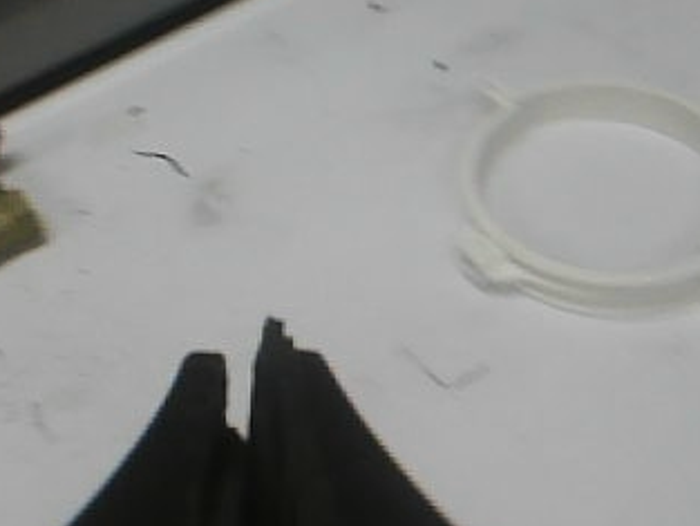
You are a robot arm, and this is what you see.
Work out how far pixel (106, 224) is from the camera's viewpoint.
About 20.0 inches
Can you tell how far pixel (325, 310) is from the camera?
About 18.1 inches
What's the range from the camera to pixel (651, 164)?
About 19.5 inches
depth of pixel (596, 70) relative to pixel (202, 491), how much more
About 17.9 inches
